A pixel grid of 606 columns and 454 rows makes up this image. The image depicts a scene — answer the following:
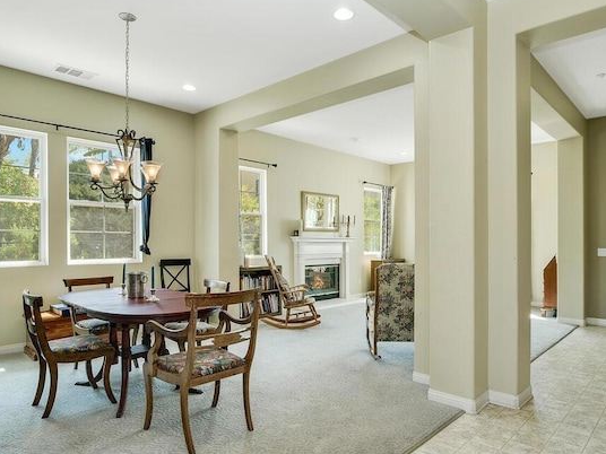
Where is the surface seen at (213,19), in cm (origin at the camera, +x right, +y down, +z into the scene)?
(-73, -169, 353)

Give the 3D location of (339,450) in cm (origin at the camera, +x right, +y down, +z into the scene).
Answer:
(21, 127, 236)

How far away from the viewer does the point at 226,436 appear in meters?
2.55

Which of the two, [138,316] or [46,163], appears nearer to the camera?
[138,316]

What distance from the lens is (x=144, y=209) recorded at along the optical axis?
5.41 metres

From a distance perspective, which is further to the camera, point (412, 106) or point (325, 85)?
point (412, 106)

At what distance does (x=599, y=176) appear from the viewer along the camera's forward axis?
571 cm

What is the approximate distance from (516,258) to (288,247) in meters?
4.79

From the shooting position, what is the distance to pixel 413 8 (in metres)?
2.71

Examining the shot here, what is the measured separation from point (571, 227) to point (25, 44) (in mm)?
6690

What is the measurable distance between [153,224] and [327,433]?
389 cm

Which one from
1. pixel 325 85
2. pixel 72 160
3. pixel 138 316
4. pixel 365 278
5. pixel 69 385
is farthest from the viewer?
pixel 365 278

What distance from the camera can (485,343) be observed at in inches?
118

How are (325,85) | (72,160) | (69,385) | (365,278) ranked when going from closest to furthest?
1. (69,385)
2. (325,85)
3. (72,160)
4. (365,278)

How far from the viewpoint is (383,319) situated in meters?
4.06

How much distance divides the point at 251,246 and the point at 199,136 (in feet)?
6.38

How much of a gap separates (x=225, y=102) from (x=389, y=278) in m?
3.16

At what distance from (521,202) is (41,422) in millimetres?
3606

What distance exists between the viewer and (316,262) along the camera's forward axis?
25.5 ft

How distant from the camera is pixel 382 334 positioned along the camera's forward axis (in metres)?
4.07

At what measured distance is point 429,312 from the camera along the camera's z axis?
130 inches

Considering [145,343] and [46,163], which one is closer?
[145,343]

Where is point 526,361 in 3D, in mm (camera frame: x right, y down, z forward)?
(1674, 1012, 3059)
